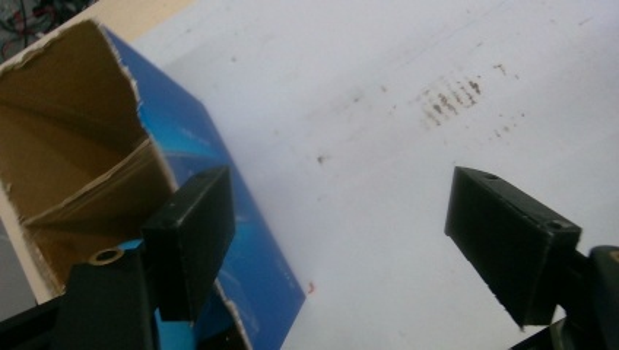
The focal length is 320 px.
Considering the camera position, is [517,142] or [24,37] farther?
[24,37]

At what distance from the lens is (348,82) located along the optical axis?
350 millimetres

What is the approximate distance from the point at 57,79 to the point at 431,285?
374 millimetres

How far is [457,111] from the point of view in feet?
1.09

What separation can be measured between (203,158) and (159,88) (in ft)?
0.21

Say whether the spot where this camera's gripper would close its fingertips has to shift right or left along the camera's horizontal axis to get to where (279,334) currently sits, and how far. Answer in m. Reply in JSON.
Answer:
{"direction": "left", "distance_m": 0.031}

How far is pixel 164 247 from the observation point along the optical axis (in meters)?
0.07

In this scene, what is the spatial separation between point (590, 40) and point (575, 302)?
0.39m

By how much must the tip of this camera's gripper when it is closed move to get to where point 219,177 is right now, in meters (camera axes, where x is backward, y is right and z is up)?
(0.020, -0.036, 0.007)

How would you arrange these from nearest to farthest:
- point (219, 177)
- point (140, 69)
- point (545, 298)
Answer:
point (545, 298), point (219, 177), point (140, 69)

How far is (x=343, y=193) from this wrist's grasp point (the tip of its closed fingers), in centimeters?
22.7

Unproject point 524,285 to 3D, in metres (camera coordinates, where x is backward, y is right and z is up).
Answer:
(-0.072, 0.050, -0.025)

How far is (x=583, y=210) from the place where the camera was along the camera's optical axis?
31.1cm

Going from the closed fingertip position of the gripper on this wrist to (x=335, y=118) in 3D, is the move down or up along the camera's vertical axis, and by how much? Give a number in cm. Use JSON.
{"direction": "up", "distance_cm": 6.9}

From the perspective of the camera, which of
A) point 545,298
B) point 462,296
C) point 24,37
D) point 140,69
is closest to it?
point 545,298

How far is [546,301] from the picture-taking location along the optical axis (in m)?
0.07

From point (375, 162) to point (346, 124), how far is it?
0.170ft

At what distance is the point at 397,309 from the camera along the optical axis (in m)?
0.32

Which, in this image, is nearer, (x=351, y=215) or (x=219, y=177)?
(x=219, y=177)

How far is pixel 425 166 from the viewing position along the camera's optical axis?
332 mm

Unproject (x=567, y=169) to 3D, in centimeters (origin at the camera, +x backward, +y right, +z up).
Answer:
(-31.7, 25.9, 0.6)

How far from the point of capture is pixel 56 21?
3.593 feet

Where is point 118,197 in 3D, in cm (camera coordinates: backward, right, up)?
(-22.6, -13.7, -1.6)

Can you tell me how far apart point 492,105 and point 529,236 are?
1.014 feet

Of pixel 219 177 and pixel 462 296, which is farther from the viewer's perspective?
pixel 462 296

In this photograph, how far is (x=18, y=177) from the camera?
0.677 feet

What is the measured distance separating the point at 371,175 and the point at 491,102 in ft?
0.48
